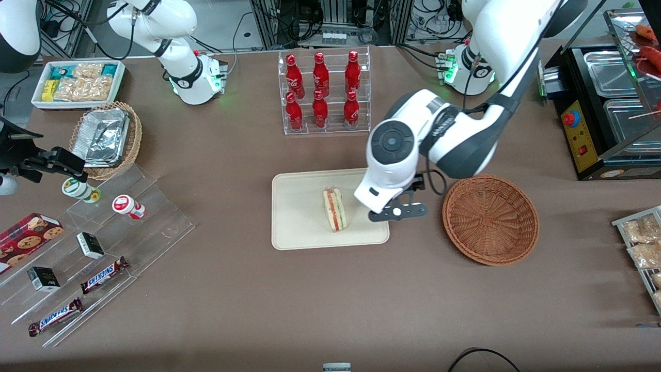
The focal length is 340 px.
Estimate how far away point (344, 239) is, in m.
1.08
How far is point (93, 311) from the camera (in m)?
1.03
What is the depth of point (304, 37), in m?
2.21
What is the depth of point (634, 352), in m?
0.93
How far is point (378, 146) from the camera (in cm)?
52.4
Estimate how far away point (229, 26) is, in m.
2.36
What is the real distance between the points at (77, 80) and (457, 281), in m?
1.55
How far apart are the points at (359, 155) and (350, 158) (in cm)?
3.2
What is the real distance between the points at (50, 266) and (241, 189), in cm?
64.8
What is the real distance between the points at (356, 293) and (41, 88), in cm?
142.4
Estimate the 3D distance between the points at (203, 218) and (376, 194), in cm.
71.1
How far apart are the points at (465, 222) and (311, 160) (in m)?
0.55
